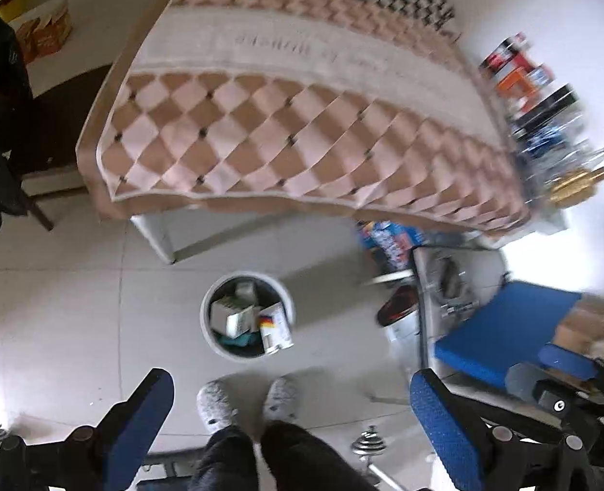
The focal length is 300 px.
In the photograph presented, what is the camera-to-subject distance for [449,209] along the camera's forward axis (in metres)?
0.52

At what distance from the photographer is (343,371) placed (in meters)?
1.02

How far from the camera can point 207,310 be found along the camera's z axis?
723 millimetres

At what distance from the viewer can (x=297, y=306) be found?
3.454 feet

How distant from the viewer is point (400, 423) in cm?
102.5

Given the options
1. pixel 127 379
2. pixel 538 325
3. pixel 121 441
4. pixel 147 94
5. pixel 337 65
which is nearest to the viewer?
pixel 121 441

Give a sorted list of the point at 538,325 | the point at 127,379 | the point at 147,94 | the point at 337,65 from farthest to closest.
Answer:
the point at 127,379, the point at 538,325, the point at 337,65, the point at 147,94

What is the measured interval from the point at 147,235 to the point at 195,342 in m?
0.45

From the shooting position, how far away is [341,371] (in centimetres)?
102.3

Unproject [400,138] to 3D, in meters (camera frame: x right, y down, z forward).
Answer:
(0.160, -0.179, 0.447)

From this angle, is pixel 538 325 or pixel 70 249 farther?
pixel 70 249

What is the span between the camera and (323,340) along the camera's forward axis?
104.1cm

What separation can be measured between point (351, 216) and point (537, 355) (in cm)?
52.4

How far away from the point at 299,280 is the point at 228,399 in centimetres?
49.3

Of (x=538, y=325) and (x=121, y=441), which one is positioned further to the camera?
(x=538, y=325)

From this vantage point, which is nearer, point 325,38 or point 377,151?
point 377,151

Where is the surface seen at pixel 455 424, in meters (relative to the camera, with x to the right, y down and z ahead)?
(0.049, 0.054, 0.070)

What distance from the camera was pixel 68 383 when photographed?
72.3cm

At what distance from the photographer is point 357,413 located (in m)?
0.99

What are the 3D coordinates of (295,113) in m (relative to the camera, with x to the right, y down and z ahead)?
(-0.008, -0.192, 0.399)

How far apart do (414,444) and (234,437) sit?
2.755 feet

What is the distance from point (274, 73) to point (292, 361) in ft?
2.93

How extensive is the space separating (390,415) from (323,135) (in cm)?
109.7
